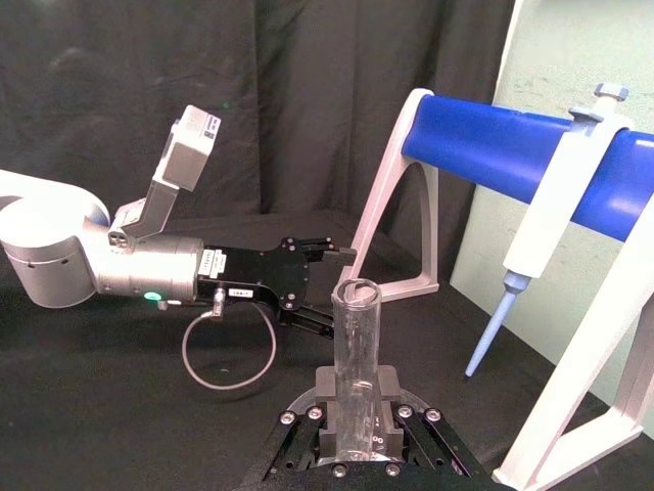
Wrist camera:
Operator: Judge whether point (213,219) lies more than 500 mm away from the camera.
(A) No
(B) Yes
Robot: (B)
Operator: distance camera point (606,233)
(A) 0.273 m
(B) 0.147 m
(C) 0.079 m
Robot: (A)
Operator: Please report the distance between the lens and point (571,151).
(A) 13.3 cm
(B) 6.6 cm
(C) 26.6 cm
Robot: (C)
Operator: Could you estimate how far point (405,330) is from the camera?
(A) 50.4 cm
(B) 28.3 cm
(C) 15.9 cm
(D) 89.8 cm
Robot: (A)
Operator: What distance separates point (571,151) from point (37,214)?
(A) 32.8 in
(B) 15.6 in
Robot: (B)
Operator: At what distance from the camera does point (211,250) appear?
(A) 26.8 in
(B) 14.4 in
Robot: (B)
